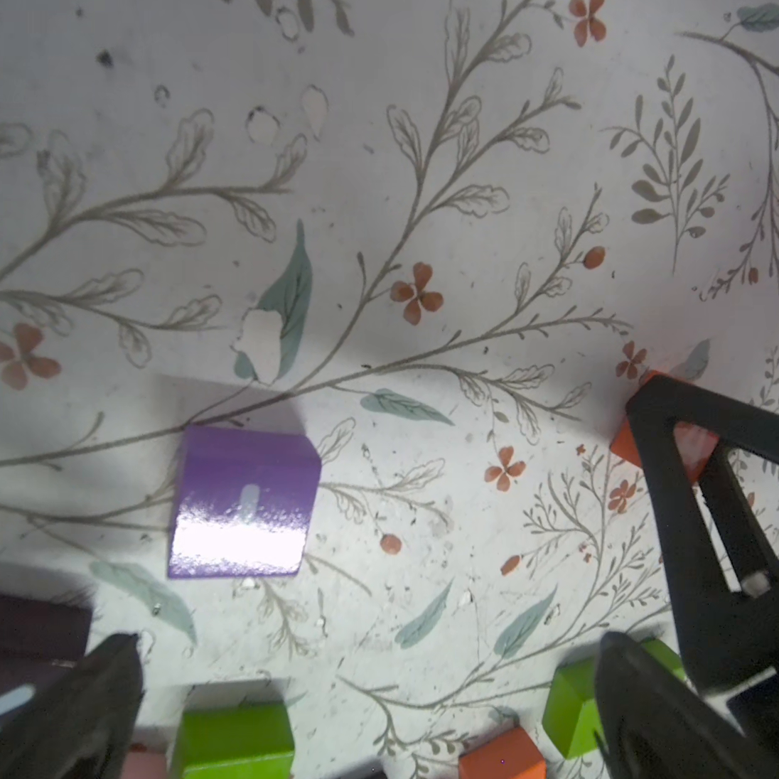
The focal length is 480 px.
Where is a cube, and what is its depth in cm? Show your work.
Location: (504, 769)
Endpoints: (460, 772), (545, 772)
Apparent size = 545 - 460 = 85 px
Actual size: about 3.3 cm
Distance = focal length * actual size / apparent size = 480 * 3.3 / 85 = 18.6 cm
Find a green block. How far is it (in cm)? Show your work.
Location: (234, 745)
Endpoints: (173, 760), (292, 760)
Apparent size = 292 - 173 = 119 px
Actual size: about 3.1 cm
Distance = focal length * actual size / apparent size = 480 * 3.1 / 119 = 12.5 cm
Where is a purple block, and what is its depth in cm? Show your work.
Location: (249, 473)
Endpoints: (177, 500), (310, 513)
Apparent size = sqrt((310 - 177)^2 + (513 - 500)^2) = 134 px
Actual size: about 2.9 cm
Distance = focal length * actual size / apparent size = 480 * 2.9 / 134 = 10.4 cm
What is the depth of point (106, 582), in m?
0.114
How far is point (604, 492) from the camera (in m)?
0.174
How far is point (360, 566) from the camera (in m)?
0.141
